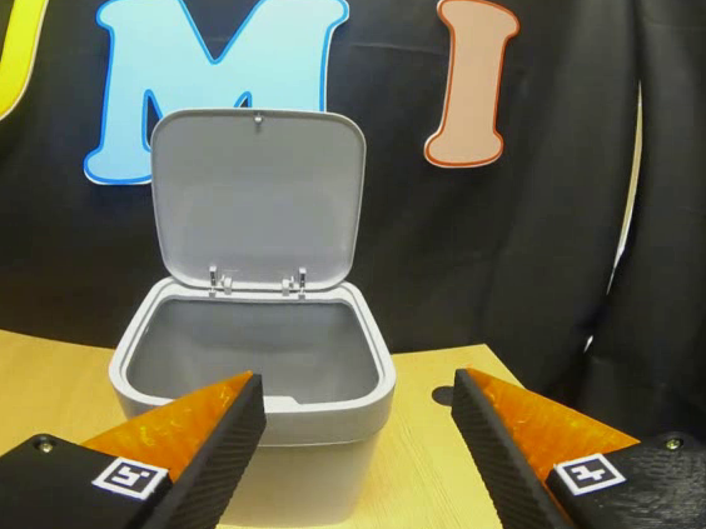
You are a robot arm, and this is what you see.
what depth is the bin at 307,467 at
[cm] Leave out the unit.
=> 28.0
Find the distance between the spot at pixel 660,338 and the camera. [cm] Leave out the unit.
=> 54.1
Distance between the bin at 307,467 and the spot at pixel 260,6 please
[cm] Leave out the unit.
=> 57.5
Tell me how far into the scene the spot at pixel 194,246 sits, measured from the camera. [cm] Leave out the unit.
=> 36.1
